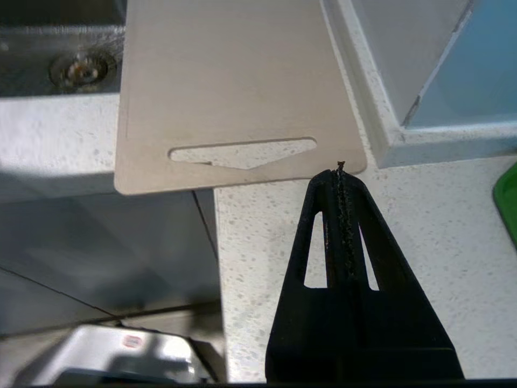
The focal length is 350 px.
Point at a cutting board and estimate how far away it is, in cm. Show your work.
Location: (233, 77)
Edges: (120, 98), (342, 78)
Apparent span = √((342 − 120)² + (98 − 78)²) = 223 px
Physical span ≈ 24.4 cm
Depth = focal length × physical span / apparent span = 350 × 24.4 / 223 = 38.3 cm
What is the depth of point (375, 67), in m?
0.356
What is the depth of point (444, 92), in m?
0.287
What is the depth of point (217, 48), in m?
0.410
